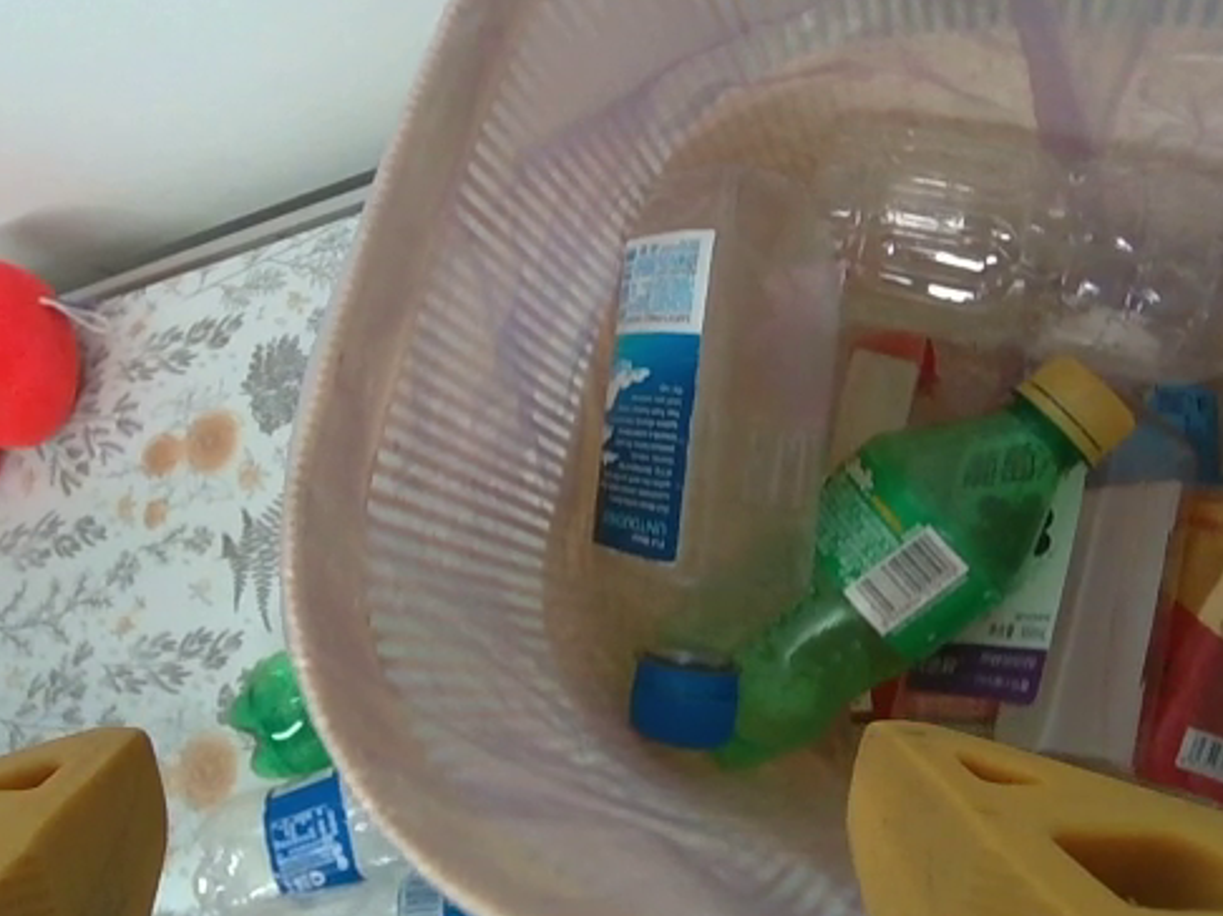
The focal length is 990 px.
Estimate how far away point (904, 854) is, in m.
0.084
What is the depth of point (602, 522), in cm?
28.3
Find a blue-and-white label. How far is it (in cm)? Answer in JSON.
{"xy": [663, 270], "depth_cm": 27.3}
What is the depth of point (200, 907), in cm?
51.7
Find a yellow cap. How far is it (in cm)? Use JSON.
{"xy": [1065, 391], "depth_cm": 28.5}
